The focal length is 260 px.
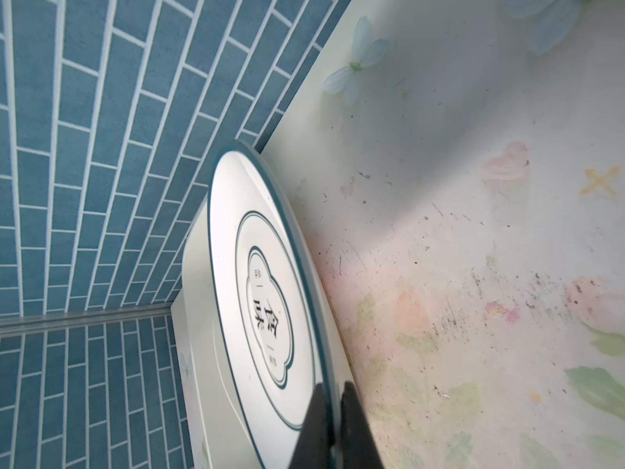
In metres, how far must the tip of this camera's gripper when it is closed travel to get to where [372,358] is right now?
0.267

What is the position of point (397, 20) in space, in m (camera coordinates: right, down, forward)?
(0.112, -0.259, 0.344)

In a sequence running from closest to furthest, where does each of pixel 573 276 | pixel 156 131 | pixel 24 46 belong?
pixel 573 276, pixel 24 46, pixel 156 131

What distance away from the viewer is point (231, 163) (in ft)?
0.501

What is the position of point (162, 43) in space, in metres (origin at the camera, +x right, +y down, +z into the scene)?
(-0.204, -0.245, 0.389)

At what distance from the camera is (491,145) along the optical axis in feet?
0.827

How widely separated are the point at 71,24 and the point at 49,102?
112 millimetres

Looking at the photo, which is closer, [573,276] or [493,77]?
[573,276]

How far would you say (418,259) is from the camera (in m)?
0.297

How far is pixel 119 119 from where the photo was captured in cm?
44.5

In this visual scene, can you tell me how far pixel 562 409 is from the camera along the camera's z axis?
0.197 metres

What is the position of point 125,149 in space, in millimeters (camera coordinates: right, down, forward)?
(-322, -136, 487)

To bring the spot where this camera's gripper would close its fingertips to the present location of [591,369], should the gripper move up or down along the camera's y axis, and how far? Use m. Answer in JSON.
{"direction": "down", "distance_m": 0.045}

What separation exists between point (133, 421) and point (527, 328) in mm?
968

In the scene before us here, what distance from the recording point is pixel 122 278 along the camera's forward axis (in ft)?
2.530

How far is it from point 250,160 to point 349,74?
0.341 m

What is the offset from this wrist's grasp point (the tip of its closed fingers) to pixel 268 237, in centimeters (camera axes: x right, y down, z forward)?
(-3.0, -5.2, 5.9)

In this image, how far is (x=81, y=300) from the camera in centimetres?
78.2

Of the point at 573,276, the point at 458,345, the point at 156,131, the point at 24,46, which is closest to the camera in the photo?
the point at 573,276

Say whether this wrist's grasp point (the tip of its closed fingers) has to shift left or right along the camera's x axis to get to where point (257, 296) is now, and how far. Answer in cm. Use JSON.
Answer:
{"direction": "left", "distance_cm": 4.2}

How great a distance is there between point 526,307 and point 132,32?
543 millimetres

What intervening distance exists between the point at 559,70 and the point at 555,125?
0.045m

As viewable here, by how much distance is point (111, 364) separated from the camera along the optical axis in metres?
0.803

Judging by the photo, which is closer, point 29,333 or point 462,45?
point 462,45

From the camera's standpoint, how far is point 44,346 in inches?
29.58

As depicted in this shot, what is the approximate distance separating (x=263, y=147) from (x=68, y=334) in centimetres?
76.8

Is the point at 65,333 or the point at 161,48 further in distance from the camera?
the point at 65,333
